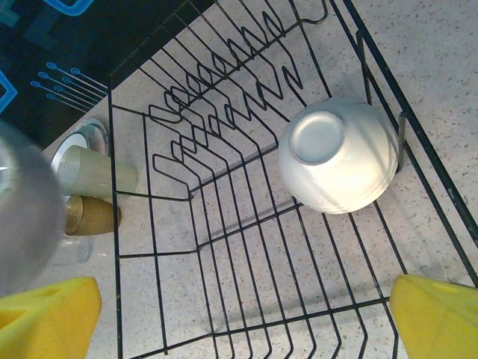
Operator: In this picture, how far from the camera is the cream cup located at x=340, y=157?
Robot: About 23.9cm.
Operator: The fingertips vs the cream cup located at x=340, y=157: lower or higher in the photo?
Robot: Lower.
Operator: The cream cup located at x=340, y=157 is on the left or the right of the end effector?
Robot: Right.
